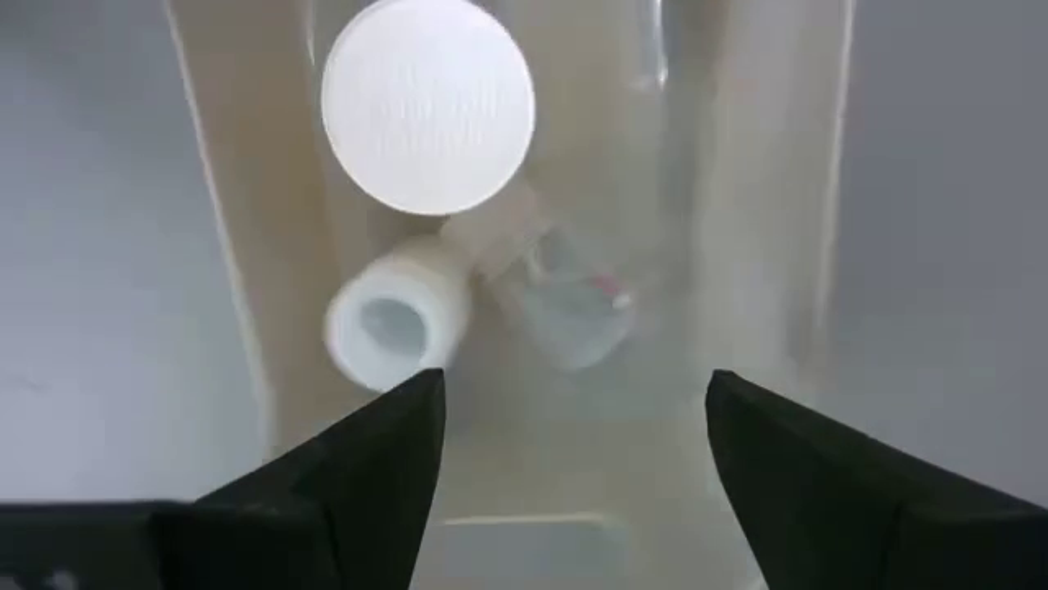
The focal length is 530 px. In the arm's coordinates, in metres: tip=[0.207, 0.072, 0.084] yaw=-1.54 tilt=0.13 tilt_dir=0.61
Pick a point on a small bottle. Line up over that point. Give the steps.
Small bottle: pixel (565, 302)
Spot straight below the gripper: (574, 293)
Offset right in the image ≈ -0.003 m
Offset up in the image ≈ -0.003 m
Image right, in the arm's axes = (cos(yaw), sin(yaw)) = (cos(-1.54), sin(-1.54)) = (0.031, -1.000)
Image up, in the arm's axes = (-sin(yaw), cos(yaw)) = (1.000, 0.031)
Move = offset right * image right + offset up * image up = -0.003 * (0.031, -1.000) + (-0.003) * (1.000, 0.031) = (-0.003, 0.003) m
Goal = tip + move = (0.207, 0.072) + (-0.003, 0.003) = (0.204, 0.075) m
Distance to move = sqrt((-0.003)^2 + 0.003^2) = 0.004 m
Lined up already (within 0.02 m)? 0.004 < 0.02, so yes
